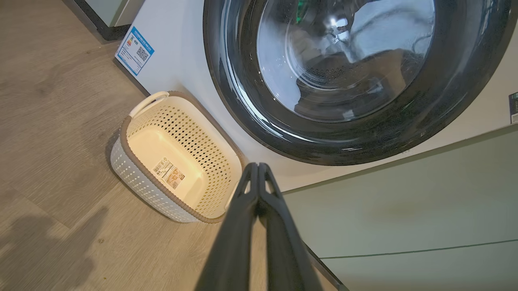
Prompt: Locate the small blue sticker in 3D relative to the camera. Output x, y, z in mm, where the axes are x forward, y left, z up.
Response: 479, 302, 222

